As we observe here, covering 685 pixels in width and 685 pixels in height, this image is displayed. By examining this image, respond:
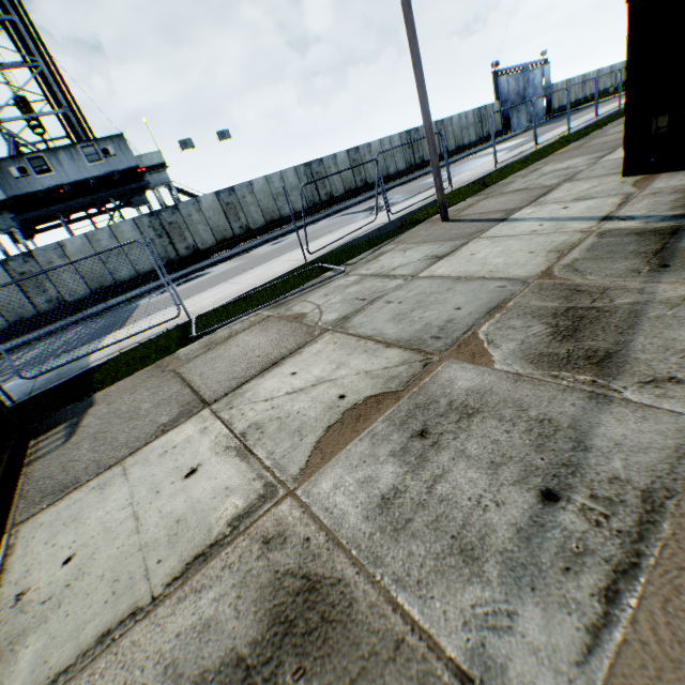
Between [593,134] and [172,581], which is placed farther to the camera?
[593,134]

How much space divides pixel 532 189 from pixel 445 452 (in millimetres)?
9415

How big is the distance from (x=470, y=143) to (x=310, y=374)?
3901 cm

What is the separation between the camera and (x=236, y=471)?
3020 mm

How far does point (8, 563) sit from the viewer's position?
2.91 metres

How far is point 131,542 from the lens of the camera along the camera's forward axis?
8.79 feet

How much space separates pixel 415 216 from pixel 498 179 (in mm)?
4124

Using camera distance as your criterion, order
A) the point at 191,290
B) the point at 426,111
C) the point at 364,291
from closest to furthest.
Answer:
the point at 364,291
the point at 426,111
the point at 191,290

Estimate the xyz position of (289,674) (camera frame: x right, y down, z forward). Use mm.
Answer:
(-251, 1577, 1625)

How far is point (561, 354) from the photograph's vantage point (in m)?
3.01

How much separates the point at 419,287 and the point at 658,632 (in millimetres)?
4650

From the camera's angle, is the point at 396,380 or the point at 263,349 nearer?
the point at 396,380

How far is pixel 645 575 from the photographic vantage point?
5.03 feet

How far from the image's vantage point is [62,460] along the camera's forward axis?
4.21 m

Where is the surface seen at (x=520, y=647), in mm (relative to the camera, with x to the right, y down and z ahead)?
(758, 1295, 1457)

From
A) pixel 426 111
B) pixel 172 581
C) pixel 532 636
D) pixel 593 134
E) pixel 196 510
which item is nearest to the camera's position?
pixel 532 636

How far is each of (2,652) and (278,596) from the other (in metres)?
1.91

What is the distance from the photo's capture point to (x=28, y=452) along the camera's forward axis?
474cm

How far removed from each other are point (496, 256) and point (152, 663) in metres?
6.11

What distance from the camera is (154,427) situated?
4.21m

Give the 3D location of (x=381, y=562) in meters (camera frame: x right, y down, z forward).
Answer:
(0.22, 1.25, 1.94)

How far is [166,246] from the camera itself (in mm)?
19969

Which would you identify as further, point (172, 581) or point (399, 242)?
point (399, 242)
